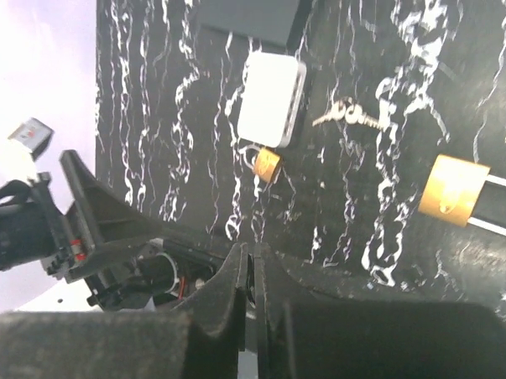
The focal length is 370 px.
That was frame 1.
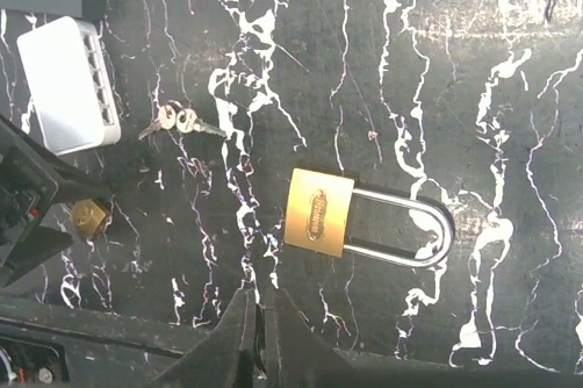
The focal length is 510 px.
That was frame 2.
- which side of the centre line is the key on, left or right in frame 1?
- right
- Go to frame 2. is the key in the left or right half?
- left
